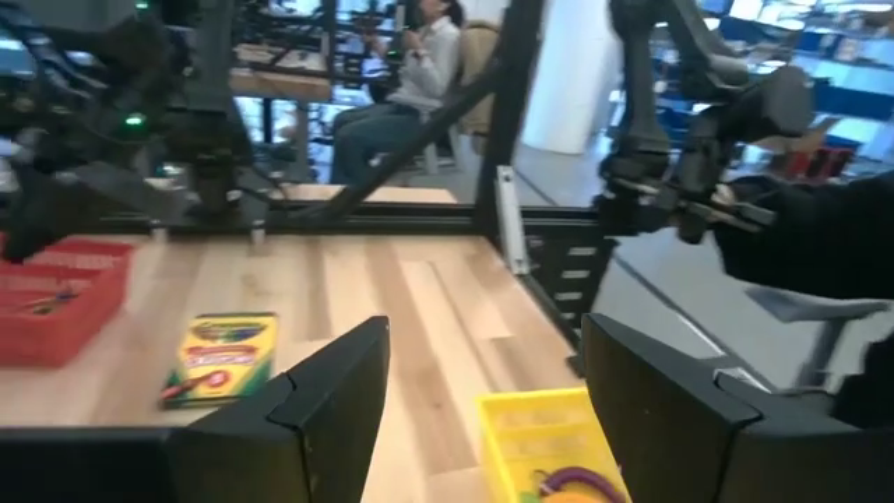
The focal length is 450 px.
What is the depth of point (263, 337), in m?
0.391
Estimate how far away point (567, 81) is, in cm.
382.7
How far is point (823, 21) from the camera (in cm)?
414.7
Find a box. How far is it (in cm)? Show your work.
Pixel: (221, 370)
Endpoints: (176, 360), (271, 360)
Span in the image = 271 - 176 = 95 px
True span ~ 7.2 cm
Depth = focal length * true span / span in the image = 450 * 7.2 / 95 = 34.1 cm
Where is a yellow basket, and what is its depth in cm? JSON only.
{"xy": [545, 435], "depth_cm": 32.3}
